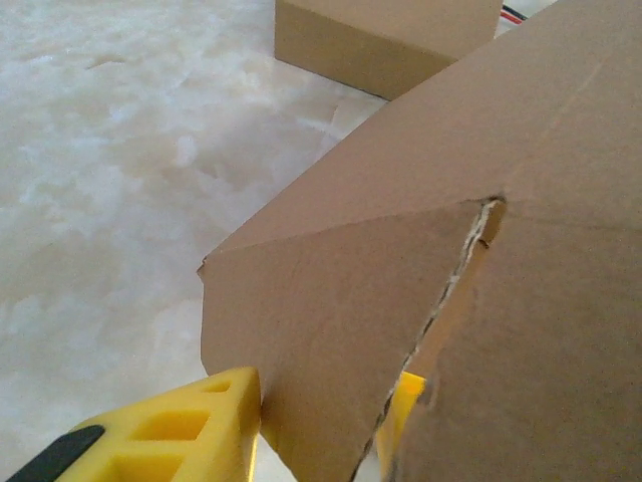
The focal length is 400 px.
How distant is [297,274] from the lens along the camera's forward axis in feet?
0.333

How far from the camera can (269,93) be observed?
0.298 m

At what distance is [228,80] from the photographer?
11.76 inches

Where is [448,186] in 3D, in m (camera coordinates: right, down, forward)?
(0.024, -0.010, 0.071)

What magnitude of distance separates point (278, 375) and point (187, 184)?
0.189 m

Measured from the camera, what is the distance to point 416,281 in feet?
0.215

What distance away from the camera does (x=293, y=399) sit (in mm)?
87

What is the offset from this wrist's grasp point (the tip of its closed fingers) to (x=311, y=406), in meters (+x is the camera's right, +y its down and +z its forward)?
(-0.001, -0.001, -0.013)

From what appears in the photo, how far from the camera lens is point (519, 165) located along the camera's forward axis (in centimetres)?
6.1

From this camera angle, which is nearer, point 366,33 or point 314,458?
point 314,458

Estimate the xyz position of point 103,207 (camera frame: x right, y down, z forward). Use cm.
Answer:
(-12.9, -2.3, 24.1)

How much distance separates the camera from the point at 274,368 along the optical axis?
0.098 m

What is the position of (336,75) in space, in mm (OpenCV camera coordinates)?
(17, -132, 308)

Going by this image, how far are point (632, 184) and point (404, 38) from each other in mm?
257

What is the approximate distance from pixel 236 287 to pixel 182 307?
94 mm

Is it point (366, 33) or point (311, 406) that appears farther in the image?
point (366, 33)

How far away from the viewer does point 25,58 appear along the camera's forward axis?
0.935 feet

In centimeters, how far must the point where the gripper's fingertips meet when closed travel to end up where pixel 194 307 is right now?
14.4

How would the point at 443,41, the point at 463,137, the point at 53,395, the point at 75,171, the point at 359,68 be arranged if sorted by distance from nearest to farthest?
the point at 463,137 < the point at 53,395 < the point at 75,171 < the point at 443,41 < the point at 359,68

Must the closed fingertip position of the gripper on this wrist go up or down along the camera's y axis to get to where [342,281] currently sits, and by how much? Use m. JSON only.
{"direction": "up", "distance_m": 0.026}

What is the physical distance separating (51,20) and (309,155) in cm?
23.3

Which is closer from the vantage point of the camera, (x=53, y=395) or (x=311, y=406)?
(x=311, y=406)

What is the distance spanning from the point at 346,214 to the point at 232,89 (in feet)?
0.779

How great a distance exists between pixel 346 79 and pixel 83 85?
0.193 m

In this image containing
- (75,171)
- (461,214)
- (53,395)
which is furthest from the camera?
(75,171)

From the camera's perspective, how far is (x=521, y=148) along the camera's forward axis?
2.56 inches

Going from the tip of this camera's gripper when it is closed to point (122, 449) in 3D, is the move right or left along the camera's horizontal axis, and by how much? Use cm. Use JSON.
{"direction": "left", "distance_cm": 2.9}
